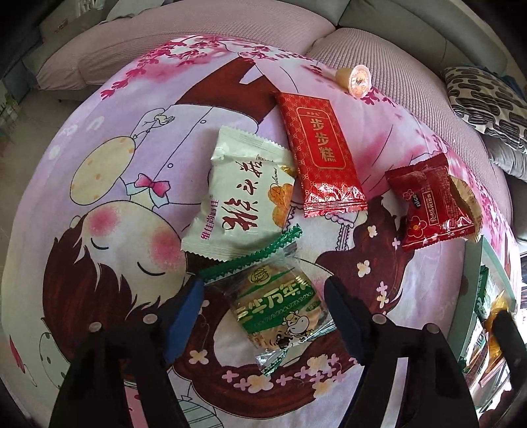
Where should a robot be, right or left of the jelly cup, to push it away from the side edge of the picture it's nearest? Format: JSON
Answer:
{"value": "right"}
Name the side of the jelly cup where the white packet located at (243, 197) is, left or right. Format: JSON
Answer:
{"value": "left"}
With a dark bar growing down from the image's top, would the jelly cup stay uncovered longer than the white packet located at (243, 197)? Format: JSON
Answer:
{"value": "no"}
If a horizontal line swept up the image from its bottom edge, which would it touch first, the white packet located at (243, 197) or the jelly cup? Format: JSON
Answer:
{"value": "the white packet"}
